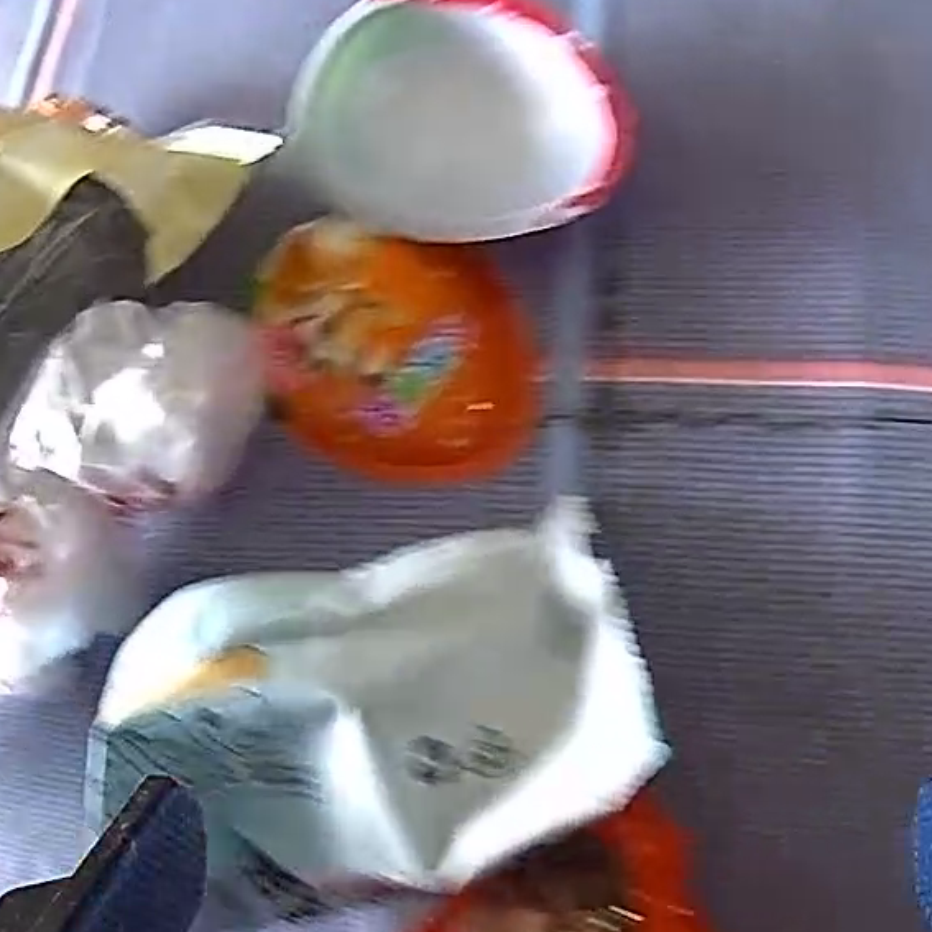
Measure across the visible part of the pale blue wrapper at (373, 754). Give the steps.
Actual size ≈ 5.1 cm
Opposite edges: (331, 572), (406, 895)
Size in the image = √((406 − 331)² + (895 − 572)²) = 332 px
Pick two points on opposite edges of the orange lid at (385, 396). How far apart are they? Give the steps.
Actual size ≈ 4.6 cm
Opposite edges: (365, 477), (423, 247)
Size in the image = √((423 − 365)² + (477 − 247)²) = 237 px
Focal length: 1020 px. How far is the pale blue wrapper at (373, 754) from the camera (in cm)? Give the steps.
Distance from the camera = focal length × actual size ÷ size in the image = 1020 × 5.1 ÷ 332 = 15.7 cm
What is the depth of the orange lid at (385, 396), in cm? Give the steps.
Distance from the camera = focal length × actual size ÷ size in the image = 1020 × 4.6 ÷ 237 = 19.8 cm
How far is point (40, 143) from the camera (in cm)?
17.3
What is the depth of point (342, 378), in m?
0.185
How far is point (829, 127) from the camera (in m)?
0.191
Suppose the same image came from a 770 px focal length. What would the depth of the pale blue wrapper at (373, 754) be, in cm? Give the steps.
Distance from the camera = focal length × actual size ÷ size in the image = 770 × 5.1 ÷ 332 = 11.8 cm
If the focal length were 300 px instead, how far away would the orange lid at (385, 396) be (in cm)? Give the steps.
Distance from the camera = focal length × actual size ÷ size in the image = 300 × 4.6 ÷ 237 = 5.8 cm
